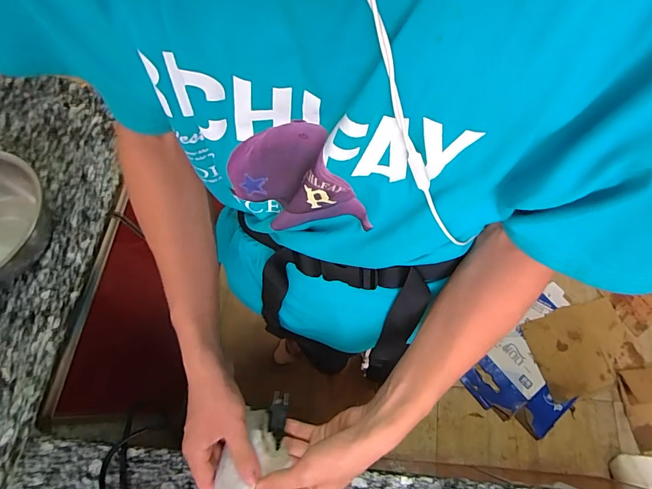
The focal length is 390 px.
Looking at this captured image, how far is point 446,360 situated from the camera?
0.346 m

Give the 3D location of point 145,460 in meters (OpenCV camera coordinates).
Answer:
(-0.252, 0.306, 0.569)

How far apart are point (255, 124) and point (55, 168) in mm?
680

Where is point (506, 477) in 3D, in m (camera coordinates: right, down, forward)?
(0.565, 0.725, 1.162)

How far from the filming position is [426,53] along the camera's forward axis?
17.7 cm

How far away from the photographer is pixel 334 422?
0.418 m

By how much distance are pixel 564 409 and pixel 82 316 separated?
1.358 m

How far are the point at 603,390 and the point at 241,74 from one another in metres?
1.530

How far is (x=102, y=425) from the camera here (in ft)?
2.939

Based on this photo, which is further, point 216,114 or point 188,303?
point 188,303

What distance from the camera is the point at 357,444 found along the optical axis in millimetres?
359

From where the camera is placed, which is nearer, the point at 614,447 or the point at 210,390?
the point at 210,390

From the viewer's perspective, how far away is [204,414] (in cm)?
39.5

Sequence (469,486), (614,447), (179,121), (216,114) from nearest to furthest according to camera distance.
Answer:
(216,114), (179,121), (469,486), (614,447)

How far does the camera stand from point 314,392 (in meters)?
1.244

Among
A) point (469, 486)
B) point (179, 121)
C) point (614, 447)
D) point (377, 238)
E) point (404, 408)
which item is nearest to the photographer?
point (179, 121)

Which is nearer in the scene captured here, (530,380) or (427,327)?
(427,327)

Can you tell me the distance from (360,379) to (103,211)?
89.9 cm

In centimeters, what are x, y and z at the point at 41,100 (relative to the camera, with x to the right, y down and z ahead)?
(-55.0, -27.9, 81.7)

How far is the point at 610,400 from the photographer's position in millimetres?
1223

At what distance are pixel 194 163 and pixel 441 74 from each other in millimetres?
208

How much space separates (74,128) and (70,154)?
56 mm

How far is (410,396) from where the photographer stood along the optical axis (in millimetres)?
356
